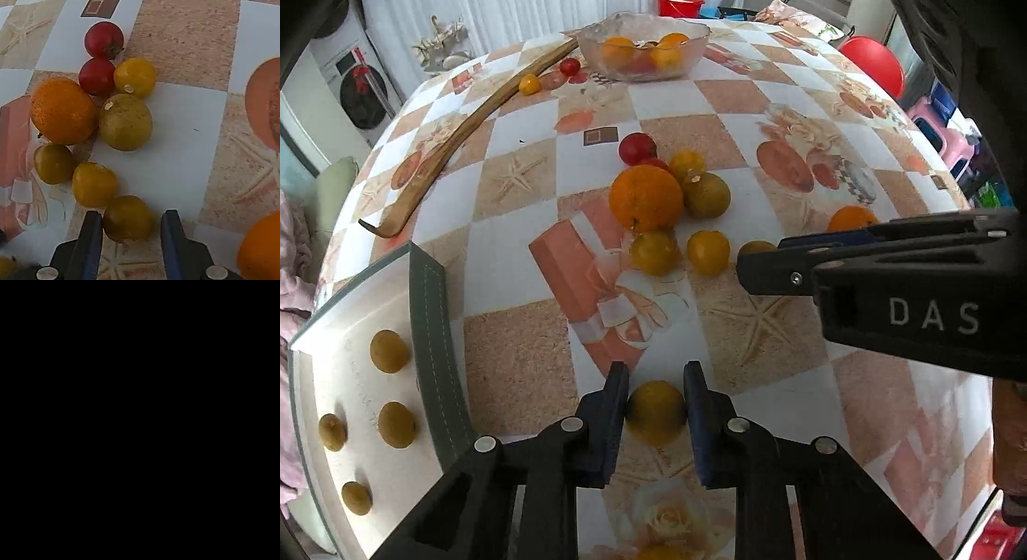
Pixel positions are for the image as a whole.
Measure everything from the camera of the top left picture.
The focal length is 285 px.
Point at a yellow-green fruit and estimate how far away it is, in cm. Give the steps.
Pixel: (128, 219)
Endpoints: (130, 195), (130, 241)
Size in pixels = 241 − 195 = 46 px
Physical size ≈ 2.1 cm
Depth = focal length × physical size / size in pixels = 285 × 2.1 / 46 = 13.0 cm
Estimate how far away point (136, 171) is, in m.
0.143
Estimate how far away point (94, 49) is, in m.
0.153
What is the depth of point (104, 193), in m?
0.132
